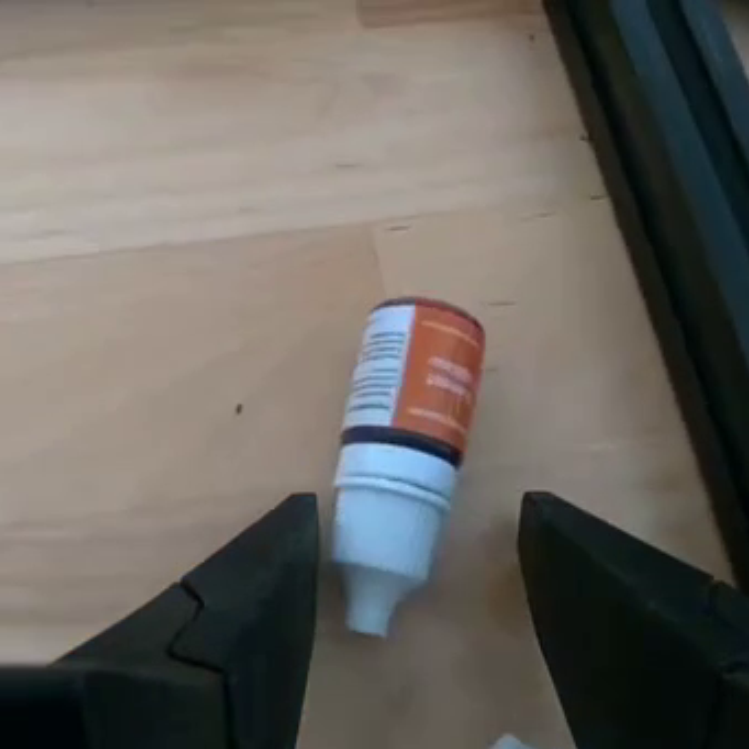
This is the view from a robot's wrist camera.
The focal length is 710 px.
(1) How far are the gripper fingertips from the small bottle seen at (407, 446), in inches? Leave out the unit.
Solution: 0.6
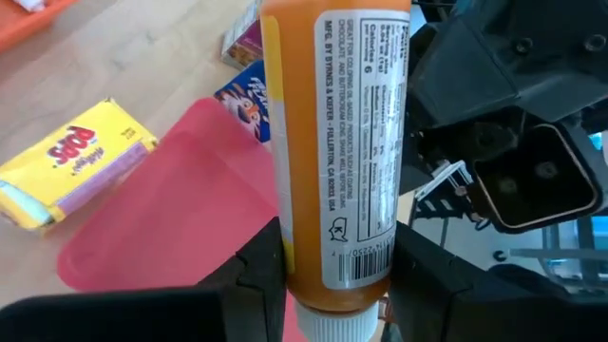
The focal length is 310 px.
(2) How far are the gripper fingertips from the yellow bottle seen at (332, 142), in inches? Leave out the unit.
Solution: 2.0
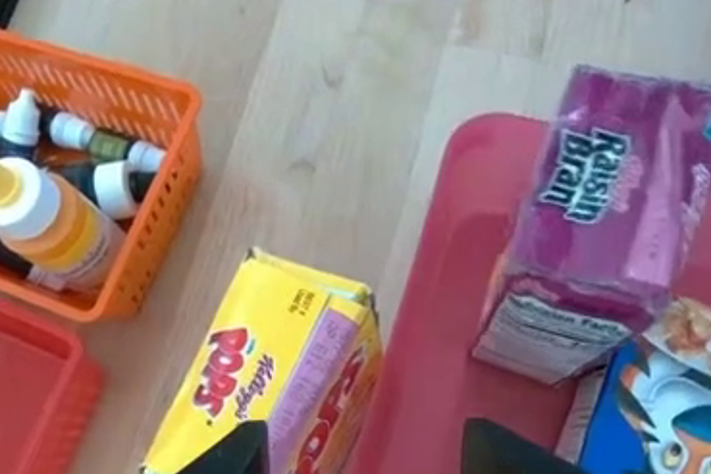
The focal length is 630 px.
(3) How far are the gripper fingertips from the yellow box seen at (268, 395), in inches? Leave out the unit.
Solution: 2.2
